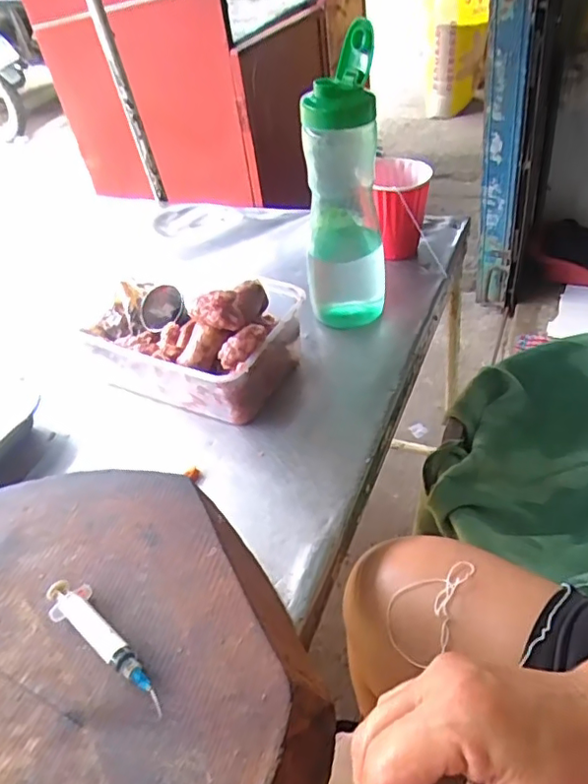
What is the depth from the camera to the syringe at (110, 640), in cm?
33.5
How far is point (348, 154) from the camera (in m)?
0.579
